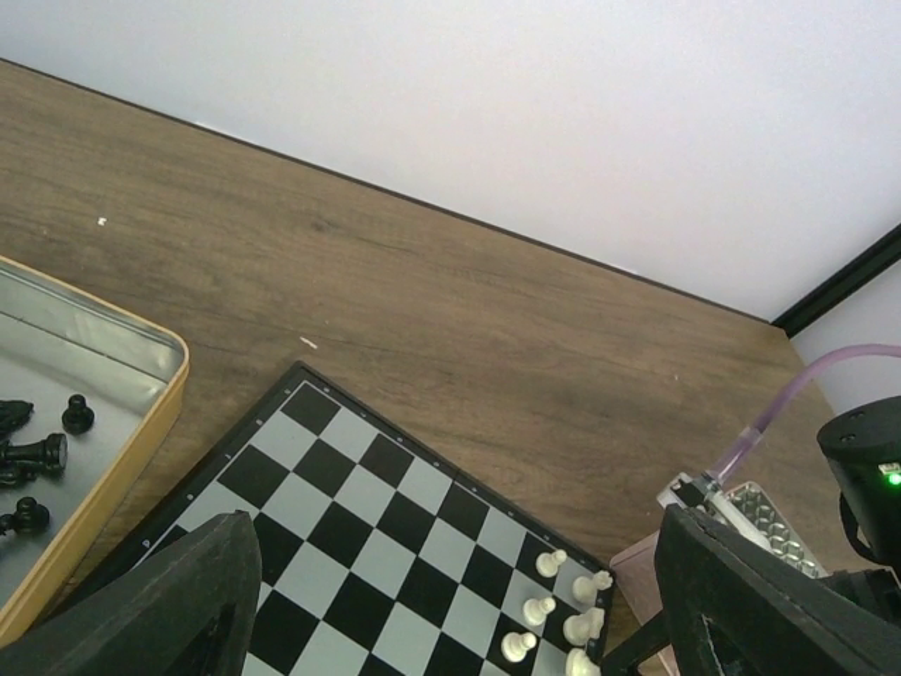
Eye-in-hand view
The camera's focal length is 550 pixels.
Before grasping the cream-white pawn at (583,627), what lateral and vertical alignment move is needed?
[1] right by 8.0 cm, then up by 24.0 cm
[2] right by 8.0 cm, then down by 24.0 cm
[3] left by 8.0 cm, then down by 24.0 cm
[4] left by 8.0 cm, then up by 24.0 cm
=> [2]
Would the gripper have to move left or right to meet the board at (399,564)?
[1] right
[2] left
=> [2]
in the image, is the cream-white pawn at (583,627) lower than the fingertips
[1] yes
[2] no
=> [1]
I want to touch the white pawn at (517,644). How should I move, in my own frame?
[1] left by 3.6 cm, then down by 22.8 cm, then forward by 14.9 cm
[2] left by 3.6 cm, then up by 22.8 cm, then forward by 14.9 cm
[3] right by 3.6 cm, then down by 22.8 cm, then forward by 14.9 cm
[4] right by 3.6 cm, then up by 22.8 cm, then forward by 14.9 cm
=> [3]
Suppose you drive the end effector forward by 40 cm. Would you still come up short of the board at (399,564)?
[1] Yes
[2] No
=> [2]
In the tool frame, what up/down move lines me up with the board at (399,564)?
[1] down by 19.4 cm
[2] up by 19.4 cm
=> [1]
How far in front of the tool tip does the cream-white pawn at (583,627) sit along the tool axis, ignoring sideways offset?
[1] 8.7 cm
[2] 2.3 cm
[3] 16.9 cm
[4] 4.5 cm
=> [3]
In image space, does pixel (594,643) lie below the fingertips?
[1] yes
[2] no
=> [1]
